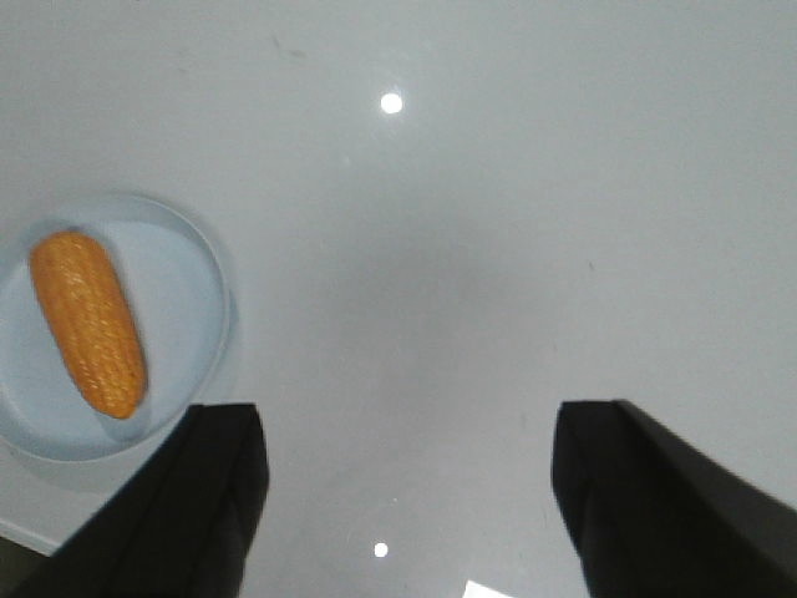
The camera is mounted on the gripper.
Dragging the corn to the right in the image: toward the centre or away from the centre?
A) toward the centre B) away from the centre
A
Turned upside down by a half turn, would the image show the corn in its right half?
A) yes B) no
A
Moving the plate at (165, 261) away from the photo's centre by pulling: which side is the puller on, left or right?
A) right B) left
B
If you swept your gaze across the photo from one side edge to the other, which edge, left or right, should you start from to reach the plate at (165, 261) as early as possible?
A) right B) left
B
